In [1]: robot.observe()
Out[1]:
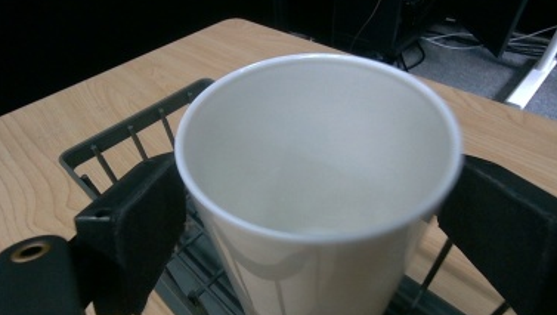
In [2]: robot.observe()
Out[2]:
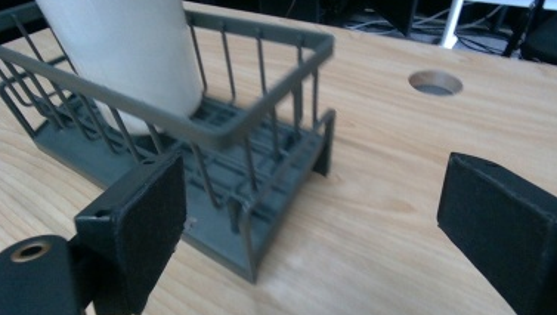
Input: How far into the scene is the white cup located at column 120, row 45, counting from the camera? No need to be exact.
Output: 16 cm.
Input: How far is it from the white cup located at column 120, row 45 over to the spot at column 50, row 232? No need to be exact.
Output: 14 cm.
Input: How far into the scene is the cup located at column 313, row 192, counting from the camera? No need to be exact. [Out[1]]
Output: 13 cm.
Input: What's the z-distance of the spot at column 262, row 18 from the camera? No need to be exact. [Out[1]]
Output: 141 cm.
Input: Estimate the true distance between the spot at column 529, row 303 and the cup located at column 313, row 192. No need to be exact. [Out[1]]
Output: 8 cm.
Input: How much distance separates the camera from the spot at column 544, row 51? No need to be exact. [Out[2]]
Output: 72 cm.
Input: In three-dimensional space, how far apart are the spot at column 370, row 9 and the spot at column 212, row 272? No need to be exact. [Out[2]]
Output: 217 cm.
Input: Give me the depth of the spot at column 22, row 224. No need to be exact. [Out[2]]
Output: 22 cm.
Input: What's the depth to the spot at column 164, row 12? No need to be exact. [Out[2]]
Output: 16 cm.
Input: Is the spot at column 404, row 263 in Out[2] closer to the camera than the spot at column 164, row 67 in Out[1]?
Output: Yes.
